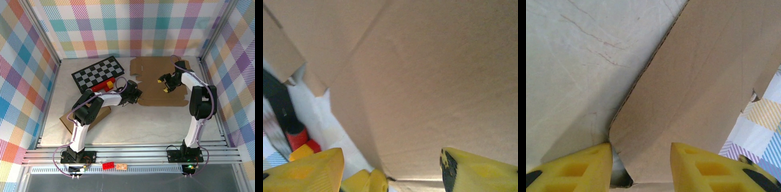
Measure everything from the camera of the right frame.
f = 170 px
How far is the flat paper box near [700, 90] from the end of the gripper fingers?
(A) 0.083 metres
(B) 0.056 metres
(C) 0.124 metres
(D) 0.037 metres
A
